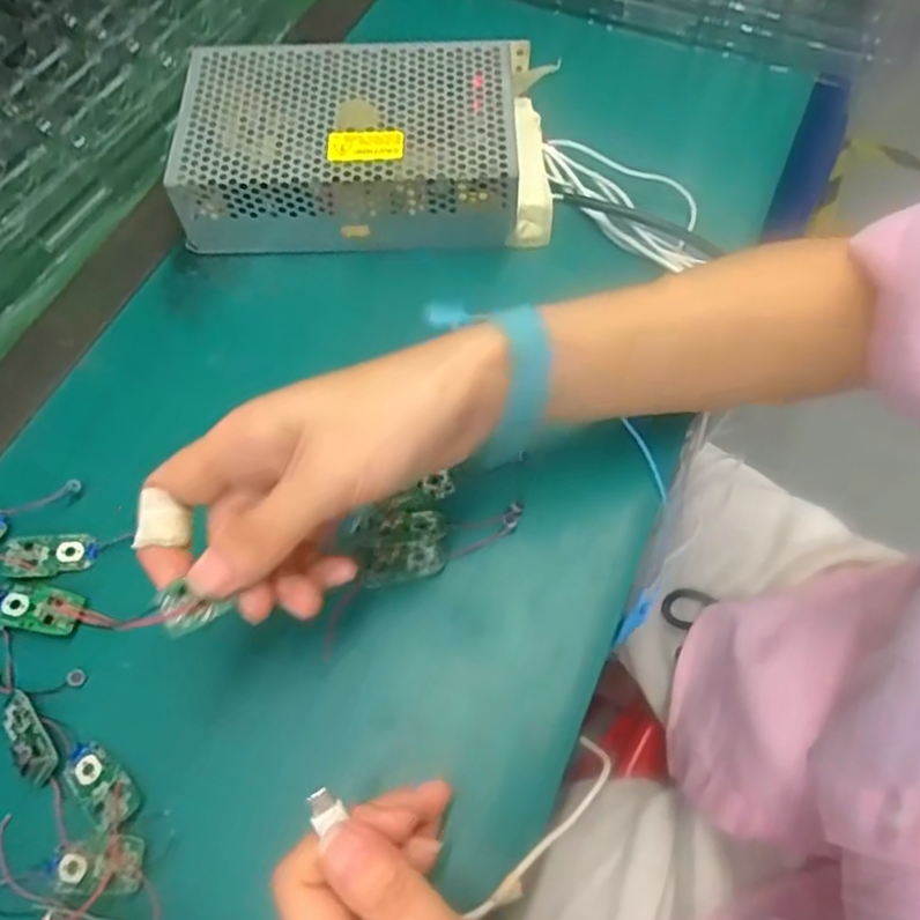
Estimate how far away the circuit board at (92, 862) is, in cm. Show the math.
Opposite edges: (52, 869), (143, 863)
Actual span ≈ 3.4 cm
Span in the image = √((143 − 52)² + (869 − 863)²) = 91 px
Focal length ≈ 730 px
Depth = focal length × actual span ÷ span in the image = 730 × 3.4 ÷ 91 = 27.3 cm
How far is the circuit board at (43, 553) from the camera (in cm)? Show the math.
Opposite edges: (0, 558), (98, 553)
Actual span ≈ 4.5 cm
Span in the image = √((98 − 0)² + (558 − 553)²) = 98 px
Depth = focal length × actual span ÷ span in the image = 730 × 4.5 ÷ 98 = 33.5 cm
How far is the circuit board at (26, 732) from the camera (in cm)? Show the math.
Opposite edges: (9, 694), (47, 783)
Actual span ≈ 3.9 cm
Span in the image = √((47 − 9)² + (783 − 694)²) = 97 px
Depth = focal length × actual span ÷ span in the image = 730 × 3.9 ÷ 97 = 29.4 cm
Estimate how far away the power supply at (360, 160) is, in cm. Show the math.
Opposite edges: (168, 153), (543, 145)
Actual span ≈ 21.1 cm
Span in the image = √((543 − 168)² + (153 − 145)²) = 375 px
Depth = focal length × actual span ÷ span in the image = 730 × 21.1 ÷ 375 = 41.1 cm
